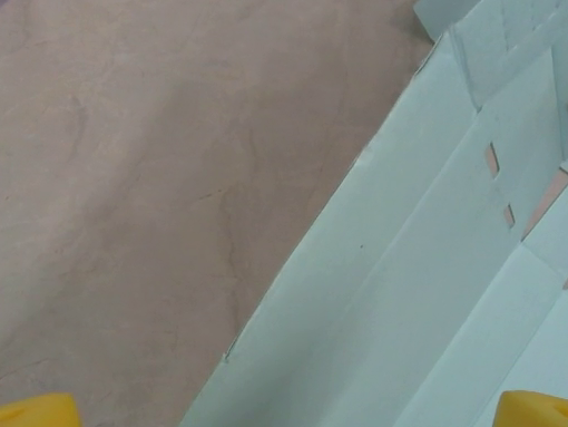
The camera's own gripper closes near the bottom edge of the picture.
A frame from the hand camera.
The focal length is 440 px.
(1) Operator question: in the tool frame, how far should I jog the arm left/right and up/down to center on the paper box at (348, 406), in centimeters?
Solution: To center the paper box at (348, 406) on the tool axis, the gripper moves 2.5 cm right and 5.9 cm down.
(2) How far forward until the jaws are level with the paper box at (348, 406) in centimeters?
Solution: In the pointing direction, the distance still to close between the jaws and the paper box at (348, 406) is 6.1 cm.
